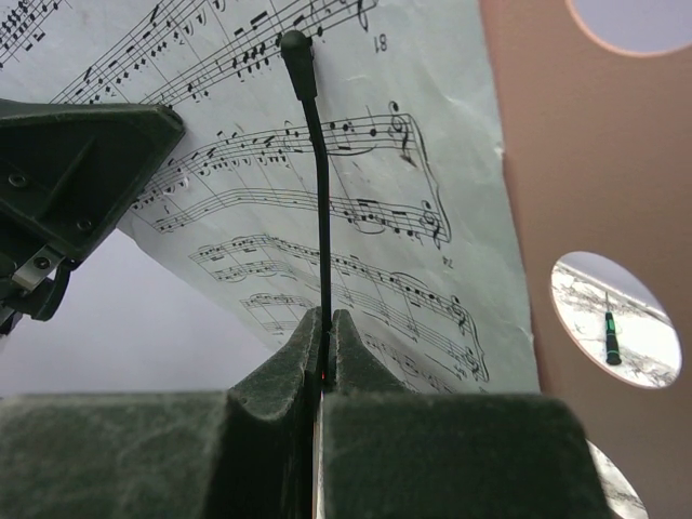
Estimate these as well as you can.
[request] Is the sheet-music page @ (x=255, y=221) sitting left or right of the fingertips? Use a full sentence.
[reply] For alignment with the sheet-music page @ (x=255, y=221), the direction of travel is left.
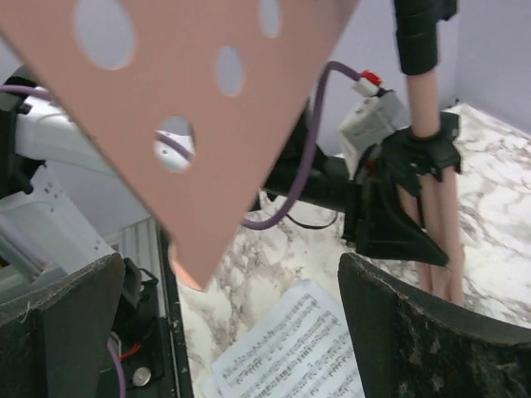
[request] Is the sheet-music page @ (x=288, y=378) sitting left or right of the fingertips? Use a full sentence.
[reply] For alignment with the sheet-music page @ (x=288, y=378), the direction of travel is right.
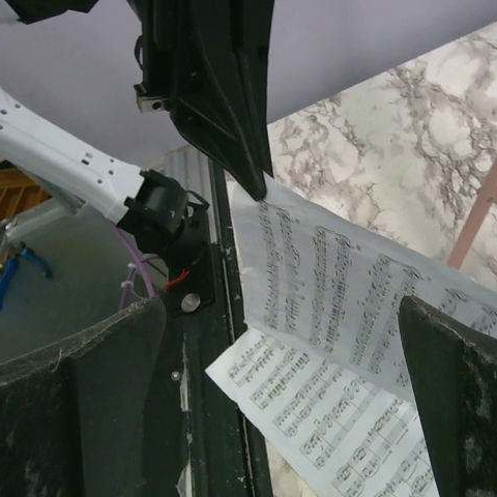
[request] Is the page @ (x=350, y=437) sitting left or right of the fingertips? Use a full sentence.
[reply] For alignment with the page @ (x=350, y=437), the direction of travel is right.
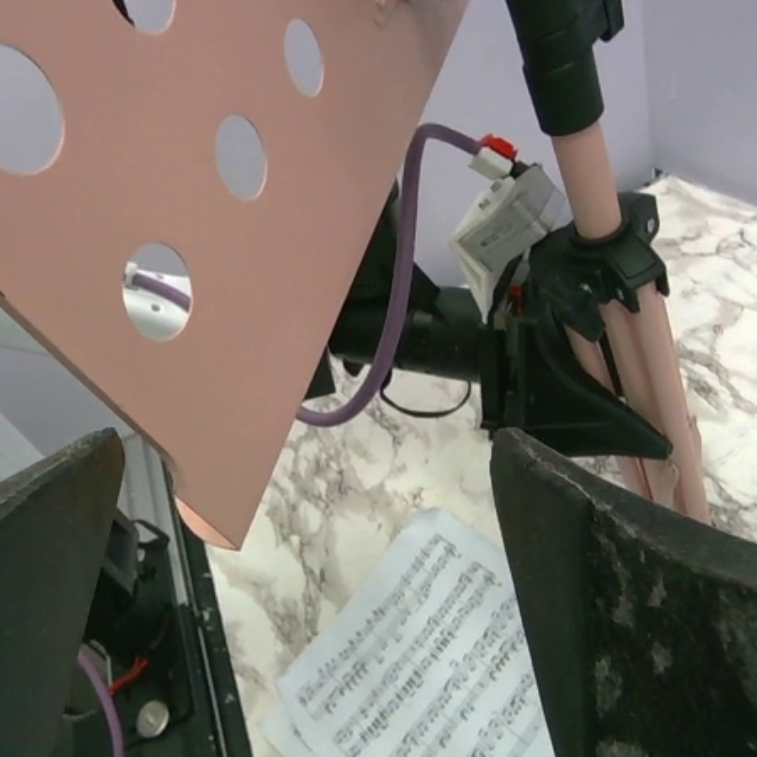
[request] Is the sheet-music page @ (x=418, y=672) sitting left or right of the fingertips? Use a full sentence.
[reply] For alignment with the sheet-music page @ (x=418, y=672), the direction of travel is right.
